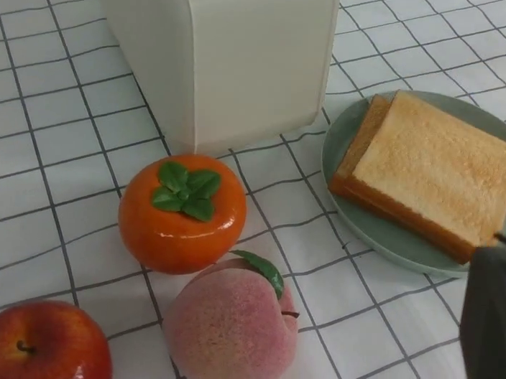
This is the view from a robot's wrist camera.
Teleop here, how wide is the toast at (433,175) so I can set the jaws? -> 12.0 centimetres
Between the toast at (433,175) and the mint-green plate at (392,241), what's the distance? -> 5.8 centimetres
